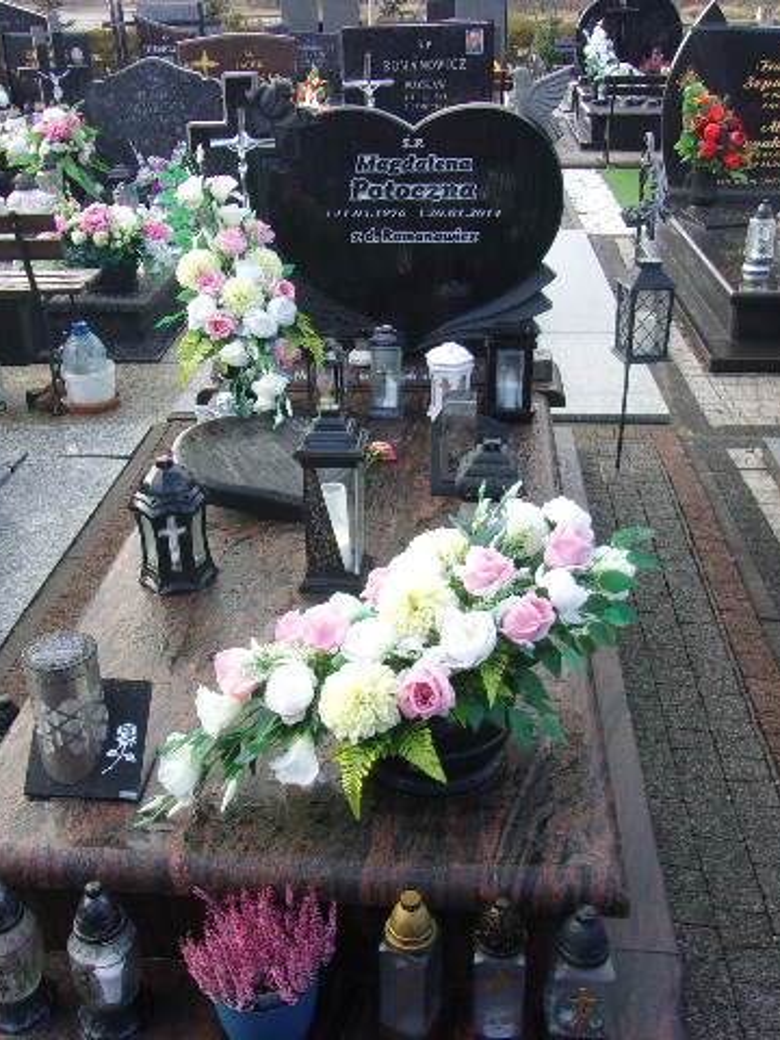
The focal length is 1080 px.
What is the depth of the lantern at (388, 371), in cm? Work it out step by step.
Opposite edges: (385, 324), (387, 417)
Real span ≈ 25.3 cm
Apparent span = √((387 - 385)² + (417 - 324)²) = 93 px
Distance = focal length · real span / apparent span = 1080 · 25.3 / 93 = 293.8 cm
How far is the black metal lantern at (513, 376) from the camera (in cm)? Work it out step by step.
Opposite edges: (515, 323), (507, 420)
Real span ≈ 26.6 cm
Apparent span = √((515 - 507)² + (420 - 323)²) = 97 px
Distance = focal length · real span / apparent span = 1080 · 26.6 / 97 = 296.2 cm
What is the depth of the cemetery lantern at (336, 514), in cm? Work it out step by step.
Opposite edges: (331, 410), (333, 593)
Real span ≈ 39.0 cm
Apparent span = √((333 - 331)² + (593 - 410)²) = 183 px
Distance = focal length · real span / apparent span = 1080 · 39.0 / 183 = 230.2 cm
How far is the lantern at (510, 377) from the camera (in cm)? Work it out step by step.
Opposite edges: (514, 324), (506, 420)
Real span ≈ 26.3 cm
Apparent span = √((514 - 506)² + (420 - 324)²) = 96 px
Distance = focal length · real span / apparent span = 1080 · 26.3 / 96 = 295.9 cm
